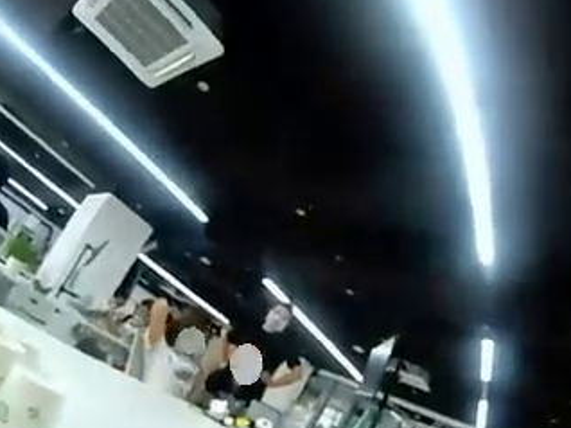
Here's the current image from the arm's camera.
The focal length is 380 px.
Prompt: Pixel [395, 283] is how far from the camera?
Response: Estimated at 3.7 m.

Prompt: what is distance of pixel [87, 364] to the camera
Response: I'd estimate 0.9 m.

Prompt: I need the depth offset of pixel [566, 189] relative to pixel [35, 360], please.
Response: Roughly 1.6 m.

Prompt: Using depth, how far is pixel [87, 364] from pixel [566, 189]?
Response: About 2.6 m apart.

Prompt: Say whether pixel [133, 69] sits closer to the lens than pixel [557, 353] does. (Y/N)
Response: Y.

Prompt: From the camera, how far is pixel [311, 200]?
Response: Roughly 3.4 m from the viewpoint.

